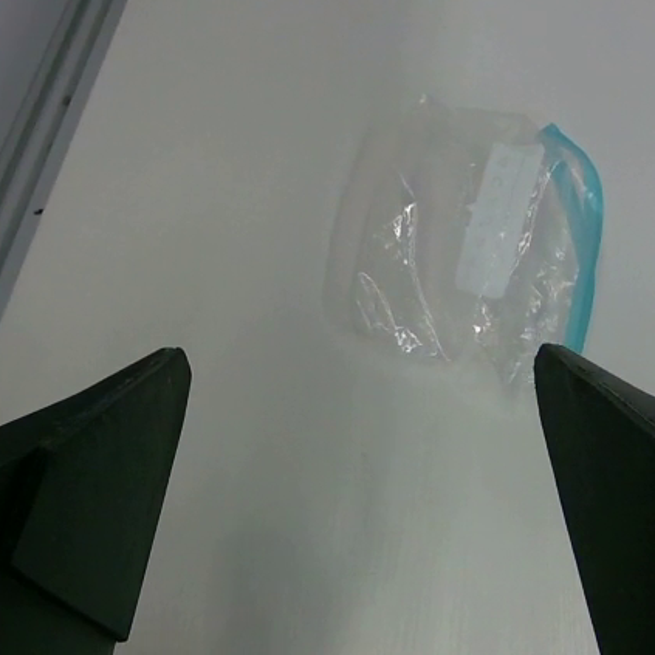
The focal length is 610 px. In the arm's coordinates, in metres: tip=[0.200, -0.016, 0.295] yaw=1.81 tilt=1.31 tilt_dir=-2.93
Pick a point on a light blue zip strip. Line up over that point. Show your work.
Light blue zip strip: at (584, 205)
Spot straight below the gripper: (319, 493)
Offset right in the picture ≈ 0.214 m
Offset up in the picture ≈ 0.231 m
Picture right, in the arm's axes = (cos(yaw), sin(yaw)) = (cos(1.81), sin(1.81)) = (-0.237, 0.972)
Picture up, in the arm's axes = (-sin(yaw), cos(yaw)) = (-0.972, -0.237)
Move = offset right × picture right + offset up × picture up = 0.214 × (-0.237, 0.972) + 0.231 × (-0.972, -0.237) = (-0.275, 0.153) m
Target = tip + move = (0.200, -0.016) + (-0.275, 0.153) = (-0.075, 0.137) m
Length of the move = √((-0.275)² + 0.153²) = 0.315 m
Lined up before moving (within 0.02 m)? 0.315 ≥ 0.02, so no
